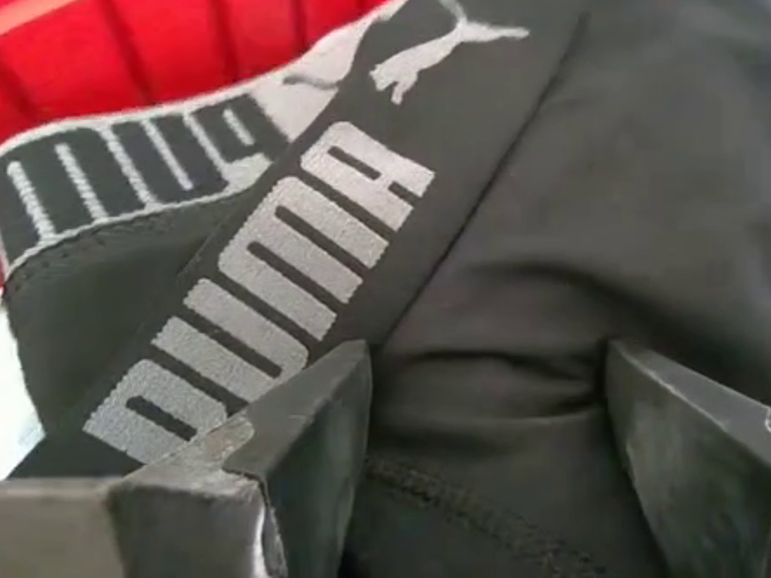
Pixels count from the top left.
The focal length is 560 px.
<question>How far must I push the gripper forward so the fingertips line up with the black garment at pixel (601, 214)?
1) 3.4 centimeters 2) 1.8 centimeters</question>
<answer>2</answer>
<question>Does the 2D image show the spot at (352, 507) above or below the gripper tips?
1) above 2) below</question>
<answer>2</answer>
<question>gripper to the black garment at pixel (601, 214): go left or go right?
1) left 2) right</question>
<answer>2</answer>
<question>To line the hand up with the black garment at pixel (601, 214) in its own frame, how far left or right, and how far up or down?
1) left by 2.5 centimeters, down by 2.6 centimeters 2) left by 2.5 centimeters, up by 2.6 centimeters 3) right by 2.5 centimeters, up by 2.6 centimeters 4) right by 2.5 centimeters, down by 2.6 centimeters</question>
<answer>3</answer>
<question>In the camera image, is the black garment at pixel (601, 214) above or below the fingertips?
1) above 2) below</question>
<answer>1</answer>
